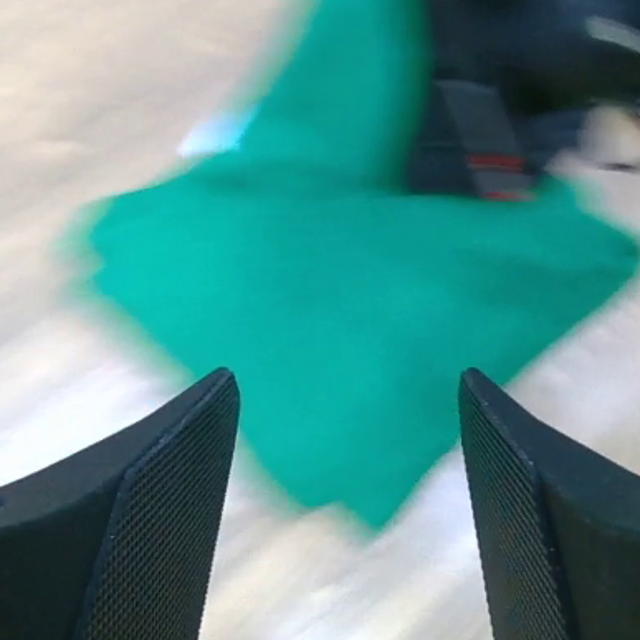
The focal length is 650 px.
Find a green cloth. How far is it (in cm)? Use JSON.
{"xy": [280, 262], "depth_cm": 36.6}
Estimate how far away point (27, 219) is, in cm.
34.9
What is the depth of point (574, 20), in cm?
21.2
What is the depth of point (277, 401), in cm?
34.6
